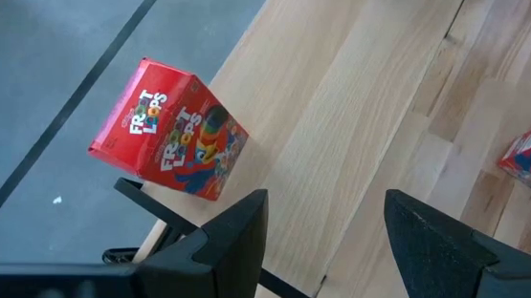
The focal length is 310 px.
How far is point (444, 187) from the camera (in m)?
0.410
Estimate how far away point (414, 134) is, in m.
0.437
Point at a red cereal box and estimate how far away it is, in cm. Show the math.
Location: (171, 133)
Endpoints: (149, 181), (200, 79)
Size in pixels = √((200 - 149)² + (181 - 79)²) = 114 px
Physical size ≈ 7.3 cm
Distance from the camera = focal length × physical size / size in pixels = 310 × 7.3 / 114 = 19.9 cm
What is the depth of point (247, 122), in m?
0.312
